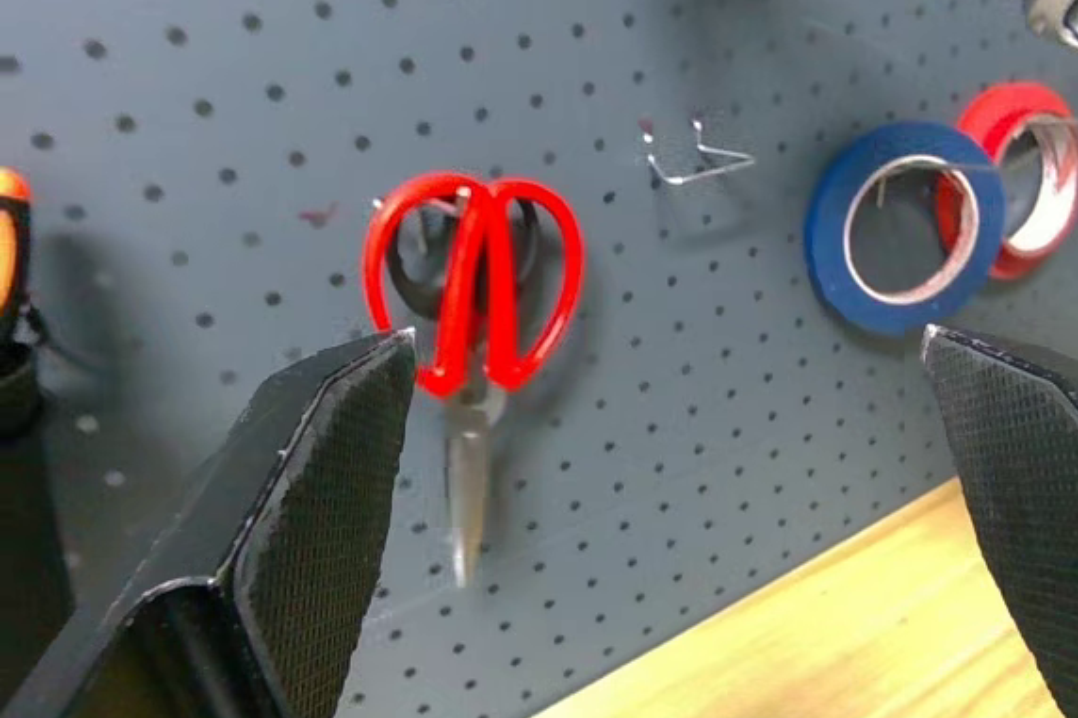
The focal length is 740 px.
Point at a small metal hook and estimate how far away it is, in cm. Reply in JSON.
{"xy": [739, 159], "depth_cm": 35.6}
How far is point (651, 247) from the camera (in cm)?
34.6
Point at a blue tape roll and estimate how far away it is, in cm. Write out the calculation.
Location: (886, 146)
Edges: (829, 302), (981, 150)
Size in the image = √((981 - 829)² + (302 - 150)²) = 215 px
Actual size ≈ 11.2 cm
Depth = focal length × actual size / size in the image = 740 × 11.2 / 215 = 38.5 cm
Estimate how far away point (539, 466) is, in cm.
35.1
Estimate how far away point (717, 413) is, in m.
0.388
